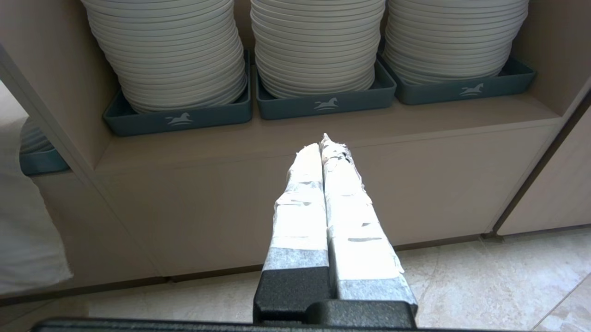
(1) Say the depth of pixel column 476, row 249.
Solution: 0.750 m or so.
(2) Say the depth of pixel column 543, row 157.
Solution: 0.579 m or so.
(3) Say the depth of pixel column 149, row 250.
Solution: 0.612 m or so.
(4) Say the depth of pixel column 243, row 177.
Solution: 0.508 m or so.
